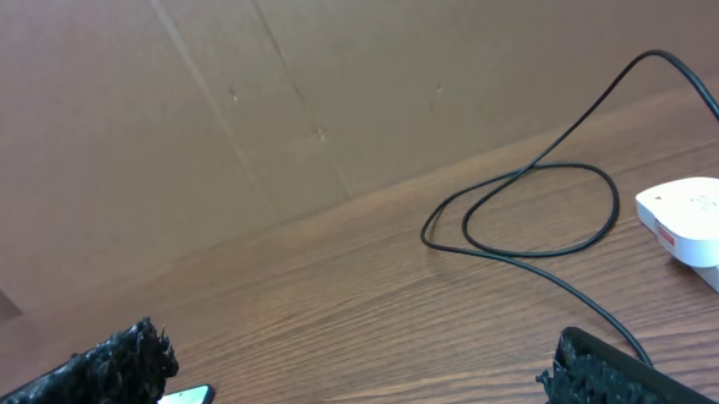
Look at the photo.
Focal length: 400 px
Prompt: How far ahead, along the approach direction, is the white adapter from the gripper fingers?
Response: 0.150 meters

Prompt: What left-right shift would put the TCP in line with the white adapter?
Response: 0.214 meters right

